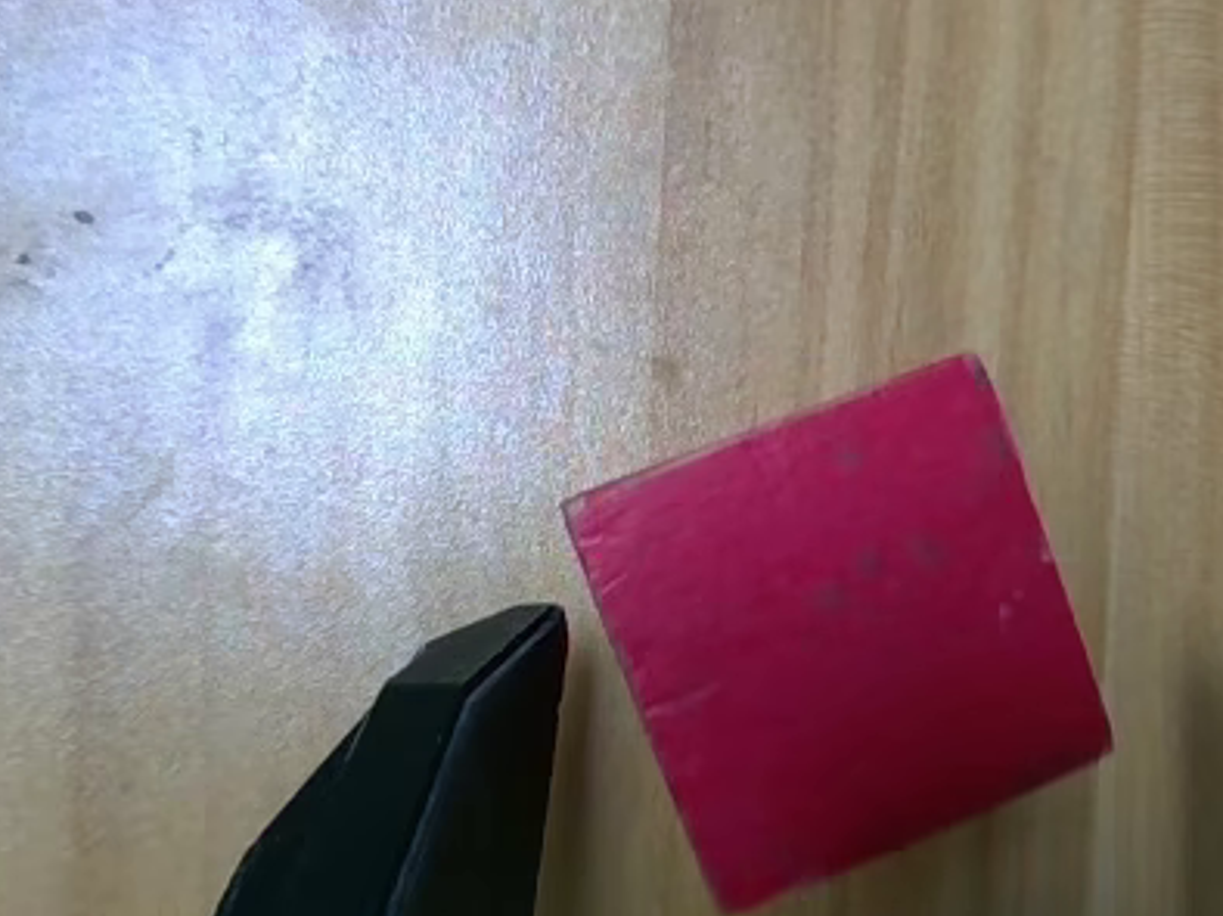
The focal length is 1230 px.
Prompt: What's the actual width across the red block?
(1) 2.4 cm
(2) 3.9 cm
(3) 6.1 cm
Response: 2

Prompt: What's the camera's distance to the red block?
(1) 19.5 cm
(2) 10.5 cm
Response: 2

